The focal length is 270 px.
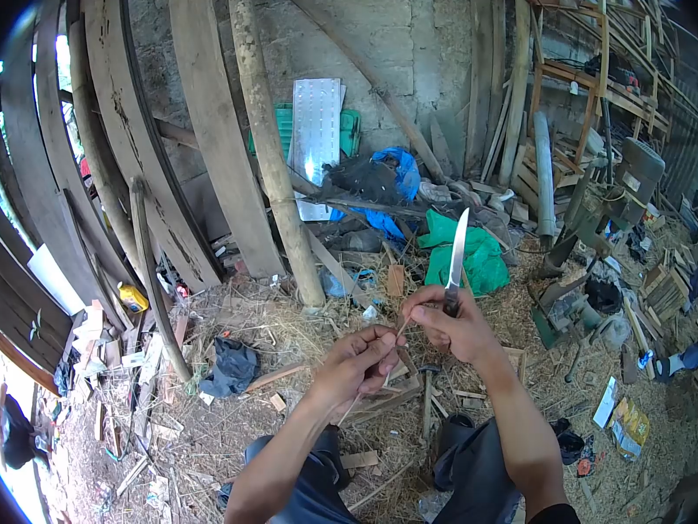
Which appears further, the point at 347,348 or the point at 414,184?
the point at 414,184

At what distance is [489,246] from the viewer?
2.965 feet

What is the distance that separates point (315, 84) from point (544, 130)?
1.171 m

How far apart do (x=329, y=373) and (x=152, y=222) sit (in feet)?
3.478

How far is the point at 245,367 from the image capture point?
2.743ft

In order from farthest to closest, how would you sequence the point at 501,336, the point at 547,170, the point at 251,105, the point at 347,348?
1. the point at 547,170
2. the point at 501,336
3. the point at 251,105
4. the point at 347,348

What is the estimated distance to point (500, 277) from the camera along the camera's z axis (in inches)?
34.01

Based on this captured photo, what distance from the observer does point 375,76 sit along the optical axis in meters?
0.957

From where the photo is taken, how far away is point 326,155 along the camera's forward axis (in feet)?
3.738

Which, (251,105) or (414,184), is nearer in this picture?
(251,105)

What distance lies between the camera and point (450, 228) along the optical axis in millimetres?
908

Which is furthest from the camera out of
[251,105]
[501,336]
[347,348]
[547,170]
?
[547,170]

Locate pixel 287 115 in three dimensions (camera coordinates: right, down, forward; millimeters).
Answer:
(-298, -696, 1125)

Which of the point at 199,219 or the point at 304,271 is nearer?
the point at 304,271

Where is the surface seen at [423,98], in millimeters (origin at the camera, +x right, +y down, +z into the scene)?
(385, -869, 1193)

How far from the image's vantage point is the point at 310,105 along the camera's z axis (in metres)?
1.074

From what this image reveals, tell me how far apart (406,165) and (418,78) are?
1.598 feet

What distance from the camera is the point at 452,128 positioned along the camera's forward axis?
1.260 m

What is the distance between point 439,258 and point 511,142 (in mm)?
898

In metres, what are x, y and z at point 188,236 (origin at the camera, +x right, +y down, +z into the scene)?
(-0.676, -0.111, 0.986)

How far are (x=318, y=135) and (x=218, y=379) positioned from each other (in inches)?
42.58

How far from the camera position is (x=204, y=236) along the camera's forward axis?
3.603ft

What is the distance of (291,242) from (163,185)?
577 millimetres
